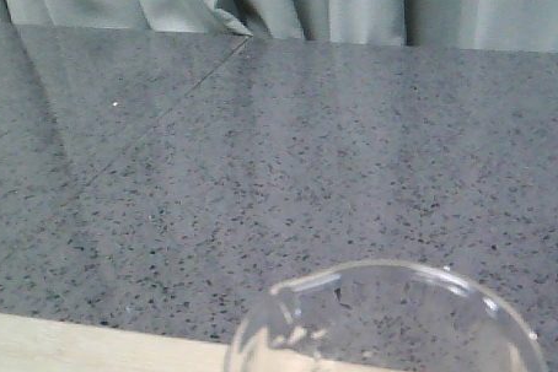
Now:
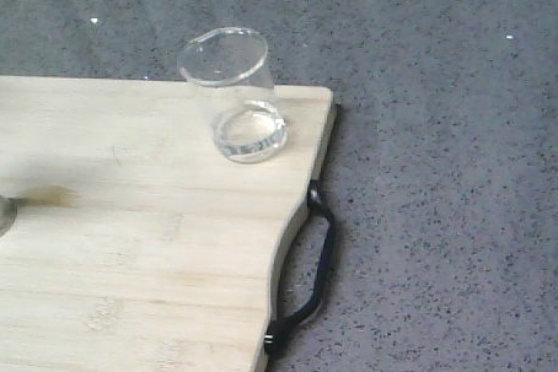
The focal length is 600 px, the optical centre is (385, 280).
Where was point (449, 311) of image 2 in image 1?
out of view
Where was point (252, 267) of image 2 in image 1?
out of view
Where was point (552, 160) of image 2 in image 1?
out of view
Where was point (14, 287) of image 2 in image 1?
out of view
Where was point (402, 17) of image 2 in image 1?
out of view
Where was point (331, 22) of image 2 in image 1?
[490, 228]
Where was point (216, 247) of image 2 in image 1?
out of view
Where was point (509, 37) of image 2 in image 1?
out of view
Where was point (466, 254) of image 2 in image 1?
out of view
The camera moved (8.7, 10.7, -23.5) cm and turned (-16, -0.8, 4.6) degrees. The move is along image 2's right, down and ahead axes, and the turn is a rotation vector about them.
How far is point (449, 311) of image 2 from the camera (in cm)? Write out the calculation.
Same point in image 1: out of view, so can't triangulate
Estimated depth ~ 31.4 cm
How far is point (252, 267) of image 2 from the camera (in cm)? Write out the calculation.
Same point in image 1: out of view, so can't triangulate
Estimated depth ~ 31.8 cm
